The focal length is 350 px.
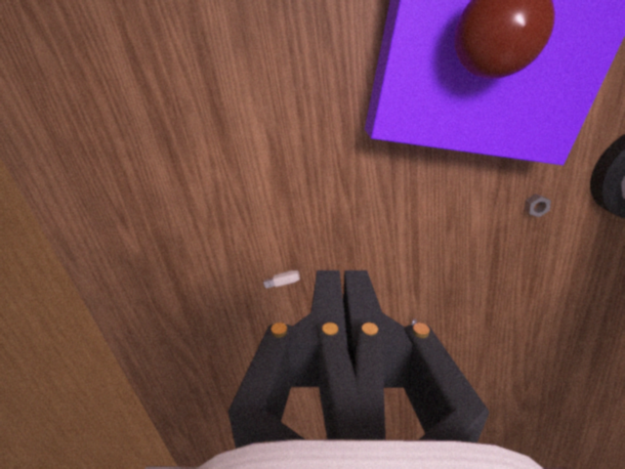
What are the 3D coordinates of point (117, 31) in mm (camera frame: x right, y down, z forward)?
(-161, -168, 288)

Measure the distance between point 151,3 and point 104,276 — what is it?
284mm

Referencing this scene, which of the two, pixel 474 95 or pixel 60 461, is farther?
pixel 60 461

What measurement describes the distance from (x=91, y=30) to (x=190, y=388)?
42.9 centimetres

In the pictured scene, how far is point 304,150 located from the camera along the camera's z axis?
0.332 m

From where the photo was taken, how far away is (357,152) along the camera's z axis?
1.092 feet

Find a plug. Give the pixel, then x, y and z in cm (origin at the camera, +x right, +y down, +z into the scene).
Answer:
[282, 278], at (-3.3, 4.9, 38.5)

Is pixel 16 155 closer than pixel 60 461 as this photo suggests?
Yes

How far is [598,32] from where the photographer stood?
25.0cm

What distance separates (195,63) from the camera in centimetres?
29.9

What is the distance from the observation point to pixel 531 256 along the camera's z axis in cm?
38.4

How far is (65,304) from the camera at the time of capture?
1.535m

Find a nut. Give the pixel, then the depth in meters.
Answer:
(540,208), 0.353 meters

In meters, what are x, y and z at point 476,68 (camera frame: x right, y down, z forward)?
(0.107, -0.108, 0.227)

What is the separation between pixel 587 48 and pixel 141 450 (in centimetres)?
254.5

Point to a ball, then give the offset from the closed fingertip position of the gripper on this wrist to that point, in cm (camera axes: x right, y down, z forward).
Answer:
(503, 35), offset (10.1, -13.8, 6.6)

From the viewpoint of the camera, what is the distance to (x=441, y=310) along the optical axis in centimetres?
41.9

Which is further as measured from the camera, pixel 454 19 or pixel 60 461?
pixel 60 461

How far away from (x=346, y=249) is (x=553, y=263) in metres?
0.233

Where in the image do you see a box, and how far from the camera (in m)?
(483, 108), 0.274 m

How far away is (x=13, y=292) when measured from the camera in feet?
4.944
